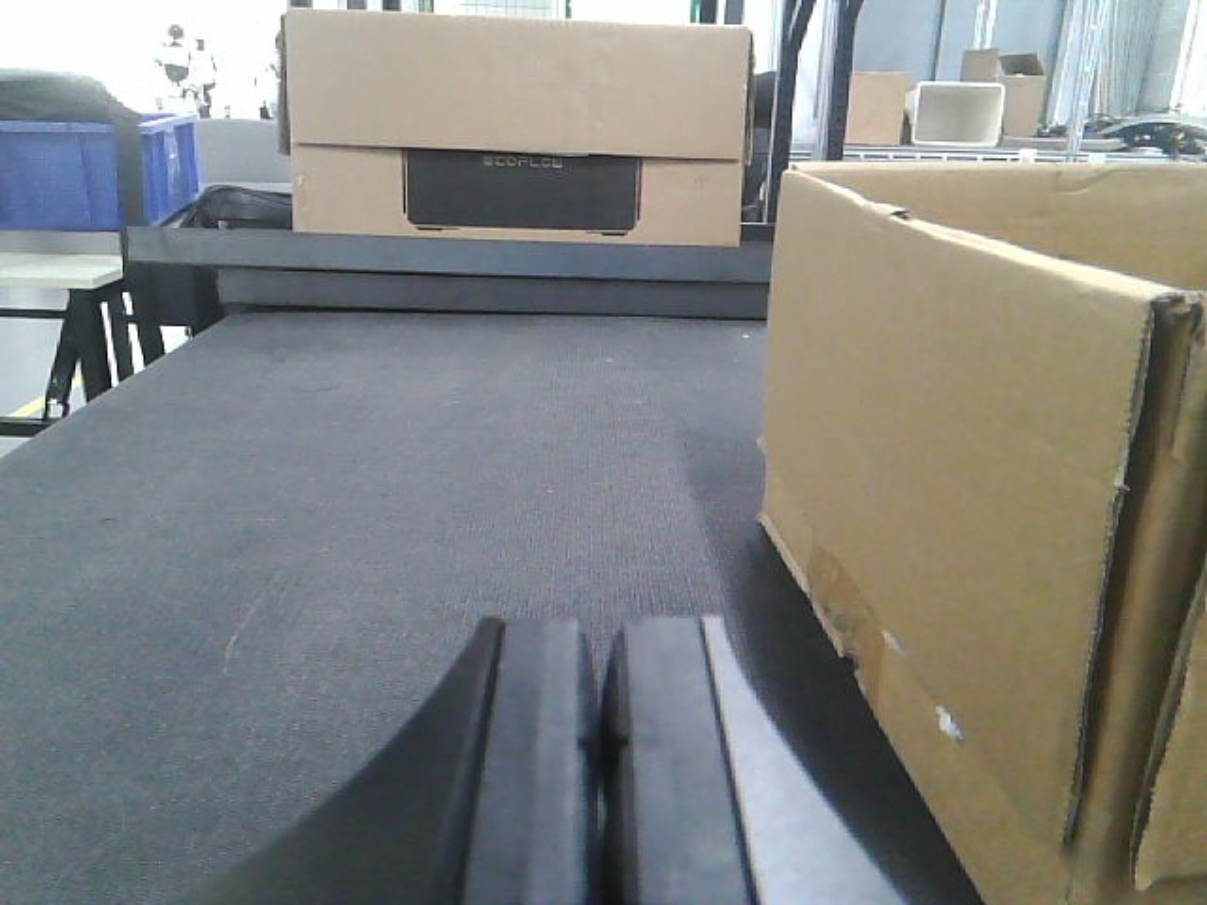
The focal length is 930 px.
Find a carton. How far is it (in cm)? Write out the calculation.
Position in the image: (466, 127)
Endpoints: (291, 120), (745, 137)
Apparent size = sqrt((745 - 291)**2 + (137 - 120)**2) = 454 px
True size ~ 44.6 cm
Distance = focal length * true size / apparent size = 930 * 44.6 / 454 = 91.4 cm
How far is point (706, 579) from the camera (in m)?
0.462
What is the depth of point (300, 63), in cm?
89.3
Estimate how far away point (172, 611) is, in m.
0.424
